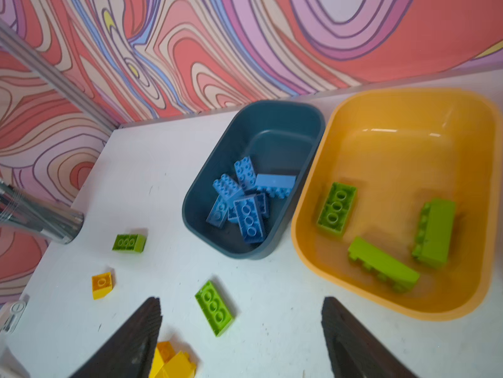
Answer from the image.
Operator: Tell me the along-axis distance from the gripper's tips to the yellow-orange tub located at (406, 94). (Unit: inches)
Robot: 9.0 inches ahead.
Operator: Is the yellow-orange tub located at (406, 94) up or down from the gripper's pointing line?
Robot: The gripper should go up.
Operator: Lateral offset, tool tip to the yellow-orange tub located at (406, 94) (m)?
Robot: Something like 0.220 metres right.
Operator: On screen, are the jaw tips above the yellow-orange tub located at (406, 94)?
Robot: No.
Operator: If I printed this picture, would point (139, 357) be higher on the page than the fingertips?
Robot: No.
